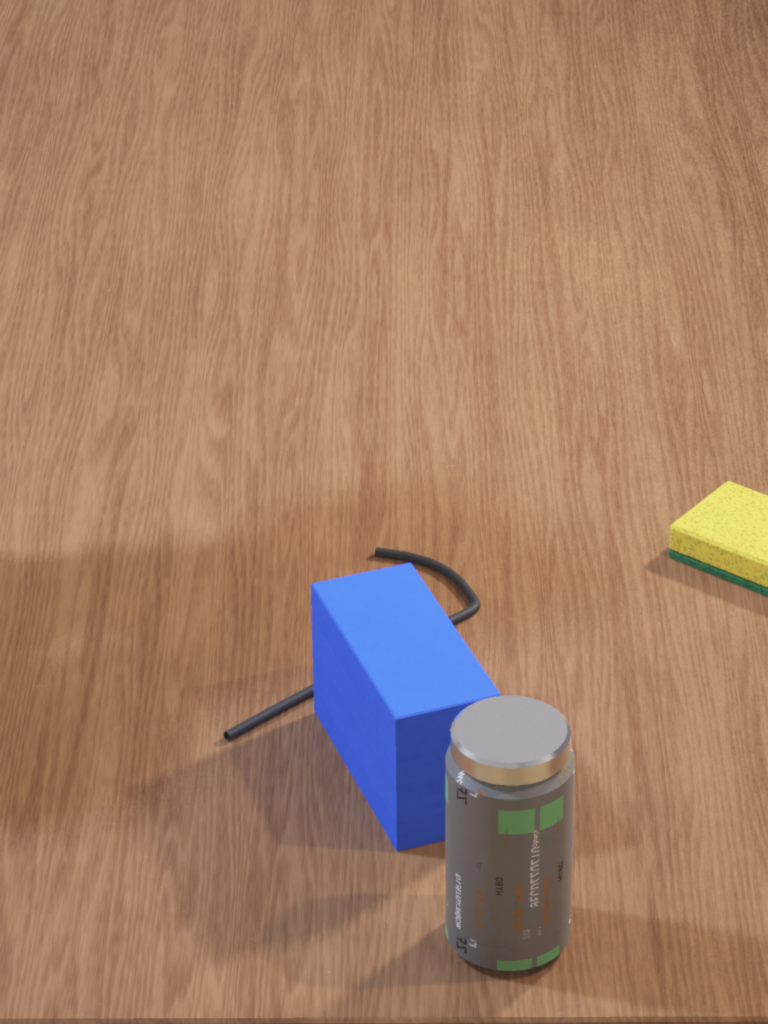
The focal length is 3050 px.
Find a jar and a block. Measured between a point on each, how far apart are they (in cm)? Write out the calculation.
Jar: pixel (509, 833), depth ≈ 156.9 cm
Block: pixel (392, 693), depth ≈ 168.2 cm
Offset across the image ≈ 8.9 cm
Depth offset = 168.2 - 156.9 = 11.3 cm
Total distance = √(offset across the image² + depth offset²) = √(8.9² + 11.3²) = 14.4 cm
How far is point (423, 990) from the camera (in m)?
1.62
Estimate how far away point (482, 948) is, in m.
1.61
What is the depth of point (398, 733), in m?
1.67
